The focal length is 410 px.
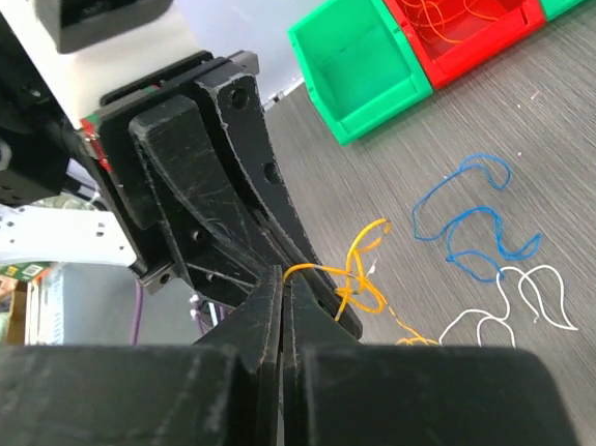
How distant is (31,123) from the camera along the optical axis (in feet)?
0.672

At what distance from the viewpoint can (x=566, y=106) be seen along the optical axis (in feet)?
1.302

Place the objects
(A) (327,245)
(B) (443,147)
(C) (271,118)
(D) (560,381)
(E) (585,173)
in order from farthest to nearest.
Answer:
(C) (271,118) > (A) (327,245) > (B) (443,147) > (E) (585,173) > (D) (560,381)

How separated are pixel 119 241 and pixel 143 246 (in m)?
0.250

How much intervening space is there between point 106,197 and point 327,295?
0.323 feet

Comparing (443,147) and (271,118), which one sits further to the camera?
(271,118)

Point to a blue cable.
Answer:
(498, 229)

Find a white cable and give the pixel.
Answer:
(531,280)

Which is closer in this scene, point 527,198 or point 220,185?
point 220,185

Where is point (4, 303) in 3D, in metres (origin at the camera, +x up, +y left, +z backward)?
(-0.374, 1.355, -1.825)

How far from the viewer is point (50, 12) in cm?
11.4

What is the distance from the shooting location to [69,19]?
4.49 inches

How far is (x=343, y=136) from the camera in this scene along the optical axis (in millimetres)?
484

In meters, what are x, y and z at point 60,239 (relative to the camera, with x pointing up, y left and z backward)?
(-0.017, 0.239, -0.402)

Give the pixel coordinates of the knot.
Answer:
[357,288]

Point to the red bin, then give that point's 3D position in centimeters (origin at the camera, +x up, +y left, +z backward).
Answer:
(455, 23), at (24.1, -19.0, -49.3)

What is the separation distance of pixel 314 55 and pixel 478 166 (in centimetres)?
27.9

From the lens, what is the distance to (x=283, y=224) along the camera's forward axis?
0.542 feet

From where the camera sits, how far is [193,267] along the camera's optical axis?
18.5cm

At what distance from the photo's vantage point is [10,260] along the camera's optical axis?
16.24 inches

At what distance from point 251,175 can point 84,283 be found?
2.307ft
